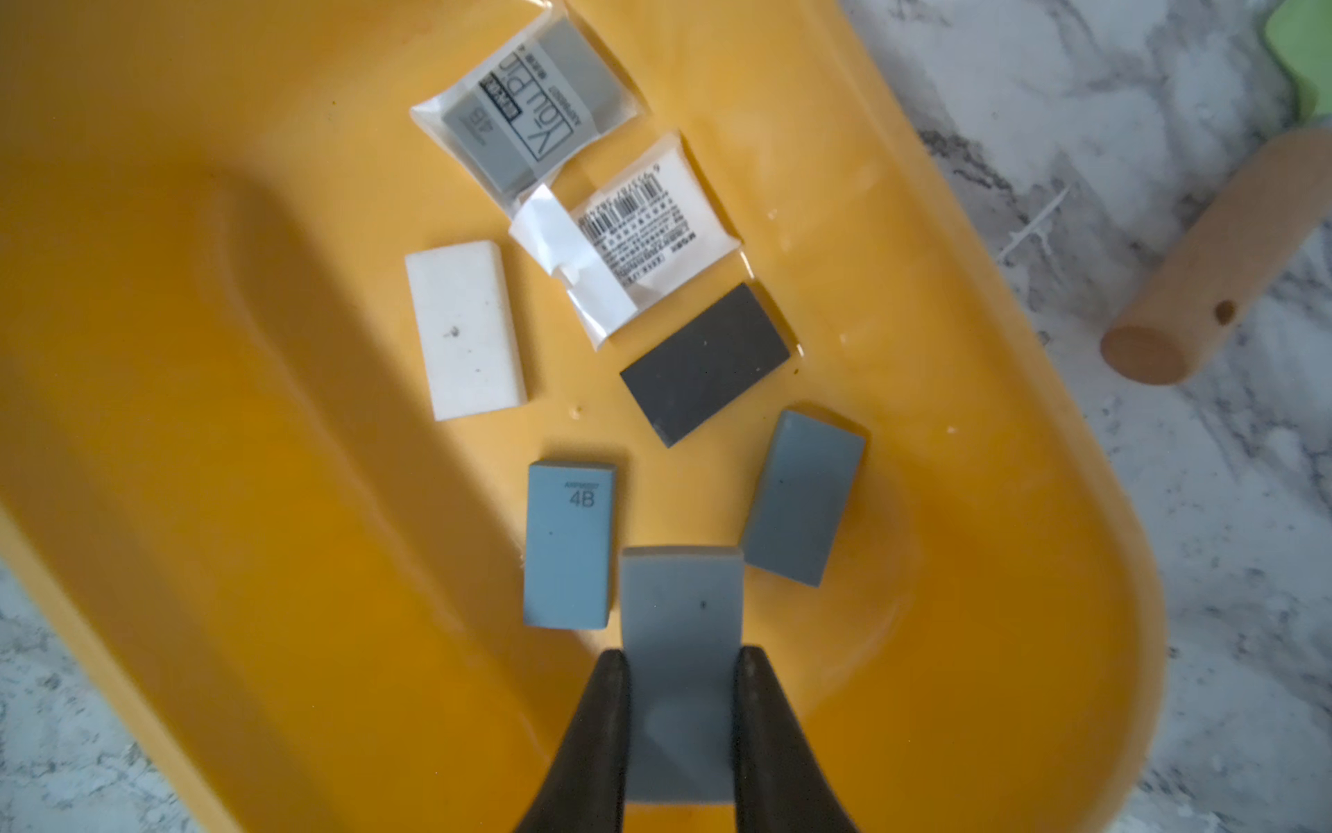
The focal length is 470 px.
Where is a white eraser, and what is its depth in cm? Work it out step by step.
Position in the image: (470, 327)
Opposite edges: (420, 338), (512, 320)
Apparent size = sqrt((512 - 420)^2 + (338 - 320)^2) = 94 px
Real size: about 2.6 cm
Distance = focal length * real size / apparent size = 470 * 2.6 / 94 = 13.0 cm
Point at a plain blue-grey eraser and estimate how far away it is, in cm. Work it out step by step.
Position in the image: (803, 498)
Opposite edges: (776, 574), (826, 422)
Apparent size = sqrt((826 - 776)^2 + (574 - 422)^2) = 160 px
Real size: about 4.6 cm
Distance = focal length * real size / apparent size = 470 * 4.6 / 160 = 13.5 cm
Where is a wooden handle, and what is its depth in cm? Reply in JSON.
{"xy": [1212, 265], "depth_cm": 12.8}
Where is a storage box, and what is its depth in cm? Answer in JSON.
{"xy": [216, 289], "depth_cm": 12.4}
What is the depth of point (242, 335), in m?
0.125
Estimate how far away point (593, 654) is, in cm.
14.6
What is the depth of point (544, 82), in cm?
12.8
